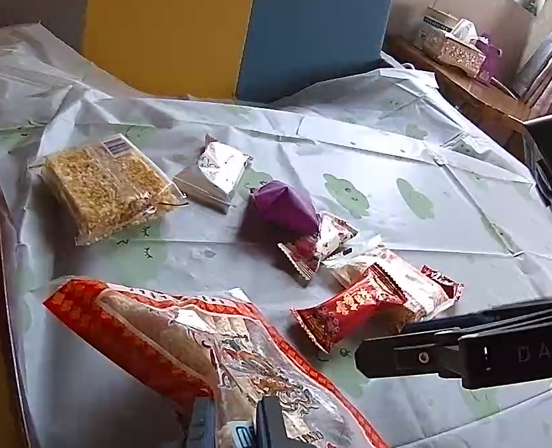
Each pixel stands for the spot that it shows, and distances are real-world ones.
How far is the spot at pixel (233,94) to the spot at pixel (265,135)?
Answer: 59.1 centimetres
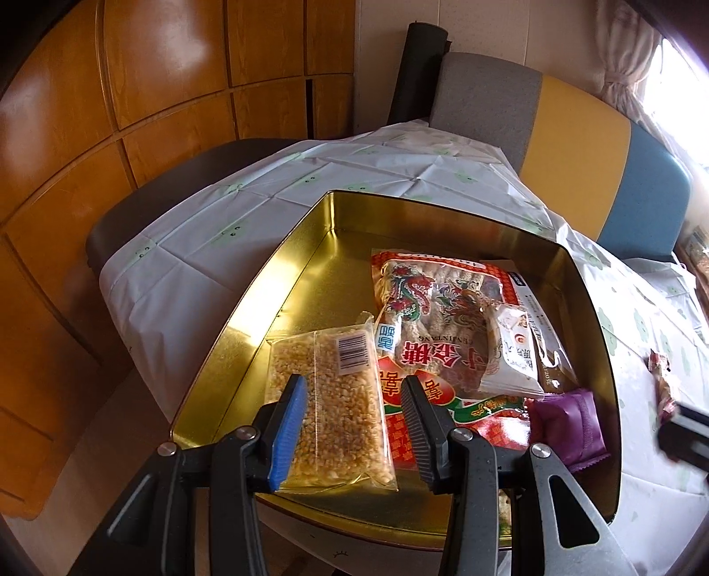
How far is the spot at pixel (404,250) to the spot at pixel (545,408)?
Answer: 20.1 centimetres
